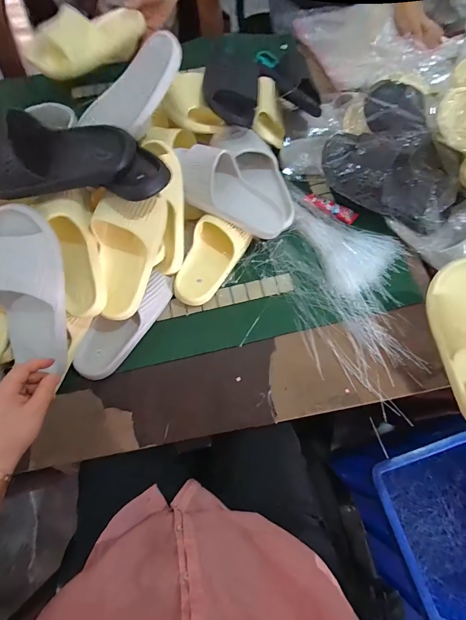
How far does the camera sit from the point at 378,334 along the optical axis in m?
0.575

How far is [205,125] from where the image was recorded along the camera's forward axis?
67.3 cm

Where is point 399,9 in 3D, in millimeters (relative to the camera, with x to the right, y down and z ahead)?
(500, -899, 966)

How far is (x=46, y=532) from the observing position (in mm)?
950

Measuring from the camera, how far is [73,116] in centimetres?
65.6

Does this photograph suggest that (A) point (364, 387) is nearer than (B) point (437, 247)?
Yes

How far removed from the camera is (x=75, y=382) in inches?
21.81

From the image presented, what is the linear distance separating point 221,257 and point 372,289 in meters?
0.298

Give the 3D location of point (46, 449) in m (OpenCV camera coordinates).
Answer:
(-0.317, 0.239, 0.533)

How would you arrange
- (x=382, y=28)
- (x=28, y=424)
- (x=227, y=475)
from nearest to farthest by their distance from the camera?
(x=28, y=424), (x=227, y=475), (x=382, y=28)

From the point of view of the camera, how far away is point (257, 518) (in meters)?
0.440

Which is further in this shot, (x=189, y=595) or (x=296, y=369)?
(x=296, y=369)

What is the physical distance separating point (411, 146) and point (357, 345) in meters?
0.365

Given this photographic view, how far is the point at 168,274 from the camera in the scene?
23.81 inches

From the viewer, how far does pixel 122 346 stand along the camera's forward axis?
0.583 metres

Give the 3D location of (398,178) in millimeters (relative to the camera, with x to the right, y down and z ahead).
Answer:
(305, -241, 583)

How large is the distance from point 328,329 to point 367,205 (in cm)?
25.7

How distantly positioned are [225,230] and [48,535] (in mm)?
1064

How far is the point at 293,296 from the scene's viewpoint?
0.612 m

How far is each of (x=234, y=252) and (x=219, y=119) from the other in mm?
300

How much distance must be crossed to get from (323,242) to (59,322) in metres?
0.501

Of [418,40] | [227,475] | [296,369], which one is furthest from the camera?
[418,40]

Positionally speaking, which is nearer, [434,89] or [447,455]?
[434,89]
